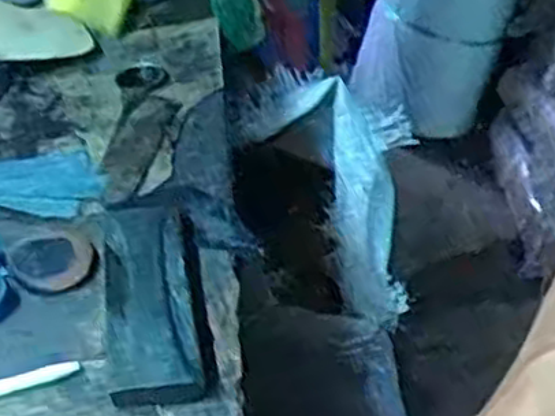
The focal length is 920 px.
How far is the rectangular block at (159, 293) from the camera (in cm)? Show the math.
Endpoints: (147, 204), (163, 406)
True span ≈ 12.3 cm
Span in the image = √((163 − 147)² + (406 − 204)²) = 203 px
Depth = focal length × true span ÷ span in the image = 920 × 12.3 ÷ 203 = 55.7 cm
